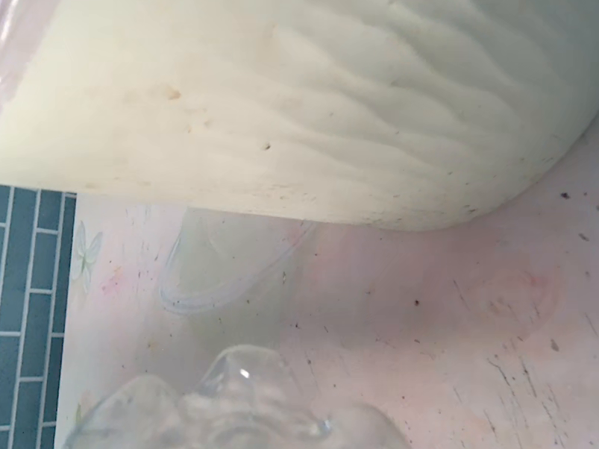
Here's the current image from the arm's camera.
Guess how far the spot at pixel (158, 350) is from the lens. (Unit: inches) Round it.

About 20 inches.

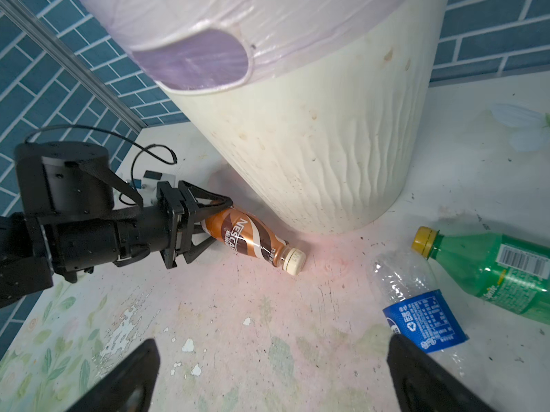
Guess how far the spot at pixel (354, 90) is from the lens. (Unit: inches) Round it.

About 6 inches.

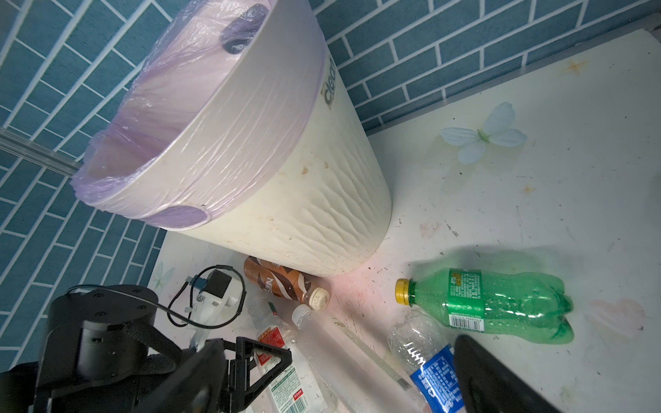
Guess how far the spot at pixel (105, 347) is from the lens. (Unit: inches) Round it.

About 7 inches.

